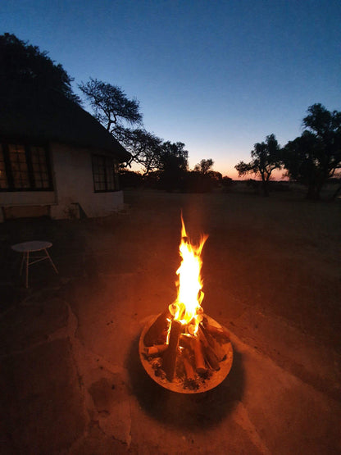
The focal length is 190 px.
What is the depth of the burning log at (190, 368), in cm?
185.8
